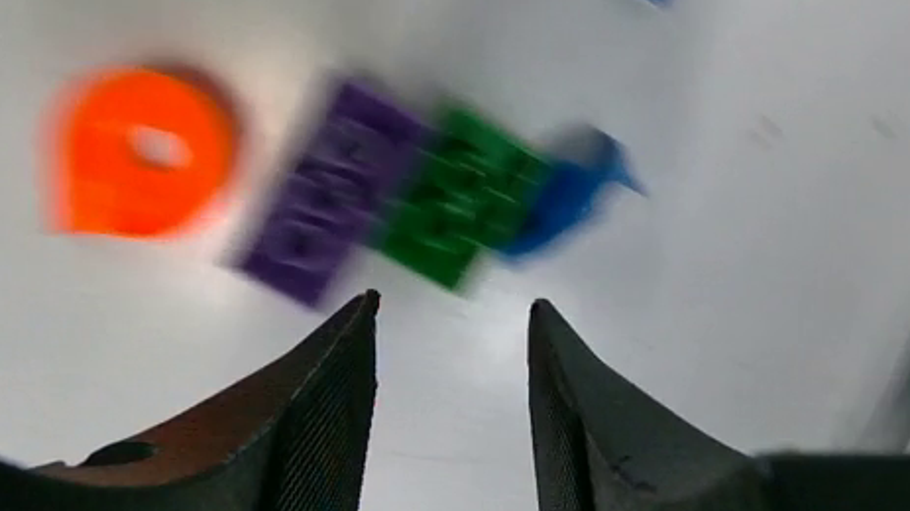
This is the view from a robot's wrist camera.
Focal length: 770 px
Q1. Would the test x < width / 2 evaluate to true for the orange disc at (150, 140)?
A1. yes

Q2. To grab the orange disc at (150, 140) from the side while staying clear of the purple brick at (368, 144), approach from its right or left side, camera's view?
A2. left

